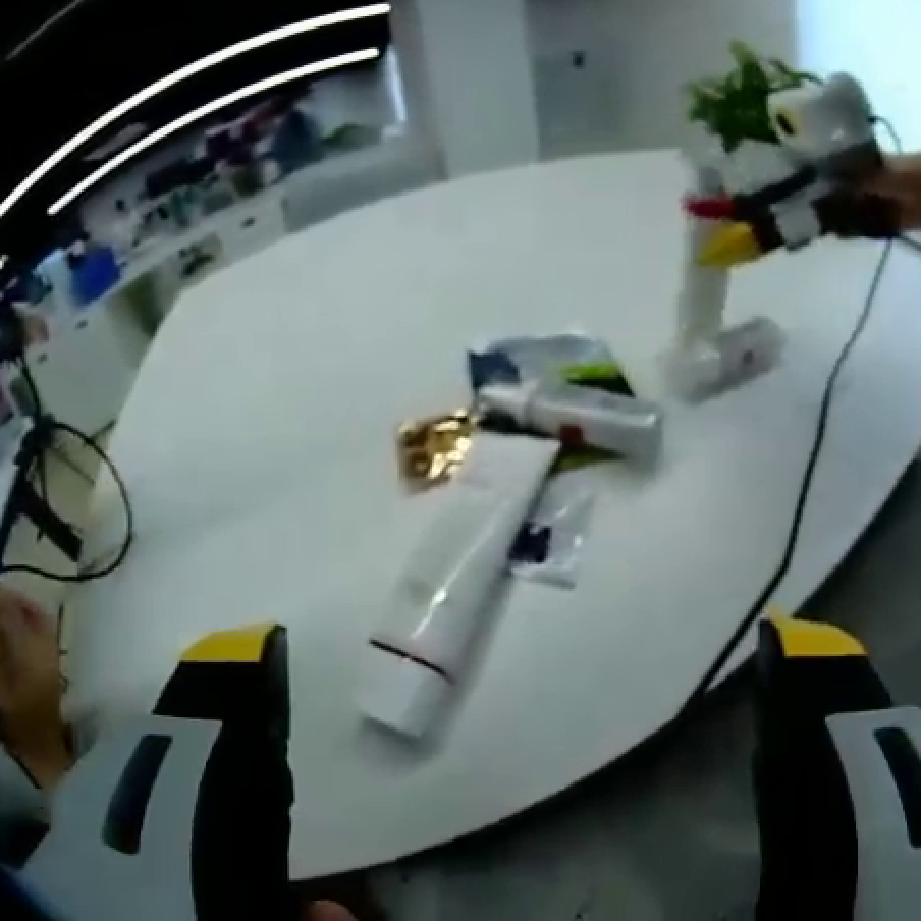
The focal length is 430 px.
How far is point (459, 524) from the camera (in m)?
0.227
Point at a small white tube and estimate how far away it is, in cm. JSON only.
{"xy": [418, 646], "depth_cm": 17.5}
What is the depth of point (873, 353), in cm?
31.6
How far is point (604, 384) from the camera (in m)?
0.316
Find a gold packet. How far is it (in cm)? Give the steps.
Location: (432, 443)
Endpoints: (399, 459), (468, 443)
Apparent span = √((468 − 399)² + (459 − 443)²) = 71 px
True span ≈ 5.0 cm
Distance = focal length × true span ÷ apparent span = 430 × 5.0 ÷ 71 = 30.3 cm
